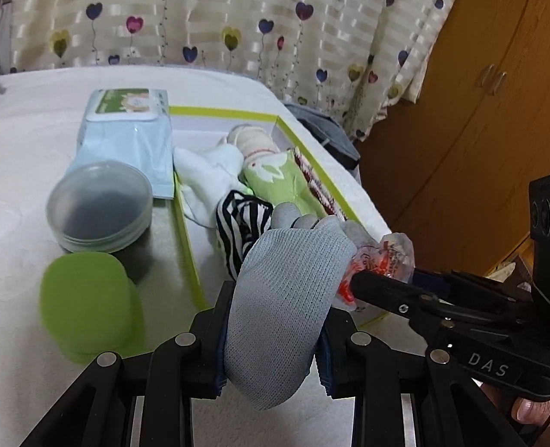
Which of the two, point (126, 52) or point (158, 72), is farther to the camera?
point (126, 52)

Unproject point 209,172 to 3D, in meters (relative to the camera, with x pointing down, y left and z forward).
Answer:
(-0.038, 0.049, 0.193)

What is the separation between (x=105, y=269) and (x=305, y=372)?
0.323 feet

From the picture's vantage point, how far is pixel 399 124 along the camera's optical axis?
915 mm

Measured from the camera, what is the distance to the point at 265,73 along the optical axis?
74.2 cm

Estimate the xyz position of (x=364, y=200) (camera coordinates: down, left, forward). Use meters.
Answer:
(-0.030, -0.115, 0.330)

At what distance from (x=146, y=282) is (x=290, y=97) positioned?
2.883 feet

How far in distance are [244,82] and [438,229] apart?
80.5 cm

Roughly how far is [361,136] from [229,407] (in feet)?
3.414

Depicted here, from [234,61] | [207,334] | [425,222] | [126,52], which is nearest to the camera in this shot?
[207,334]

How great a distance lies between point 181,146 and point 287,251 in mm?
235

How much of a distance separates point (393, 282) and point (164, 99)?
0.261 meters

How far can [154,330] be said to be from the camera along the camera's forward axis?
5.80 inches

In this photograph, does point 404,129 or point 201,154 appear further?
point 404,129

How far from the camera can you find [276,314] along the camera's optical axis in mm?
84

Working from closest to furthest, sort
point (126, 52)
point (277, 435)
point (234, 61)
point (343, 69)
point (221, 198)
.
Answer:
point (277, 435)
point (221, 198)
point (126, 52)
point (234, 61)
point (343, 69)

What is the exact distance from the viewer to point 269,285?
89 mm

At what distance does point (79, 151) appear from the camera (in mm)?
151

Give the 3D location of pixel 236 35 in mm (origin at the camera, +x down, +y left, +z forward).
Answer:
(-528, 106, 608)

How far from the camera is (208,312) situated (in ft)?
0.307

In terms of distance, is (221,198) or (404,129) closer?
(221,198)

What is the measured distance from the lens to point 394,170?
970 mm

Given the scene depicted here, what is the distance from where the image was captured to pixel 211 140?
0.303 meters
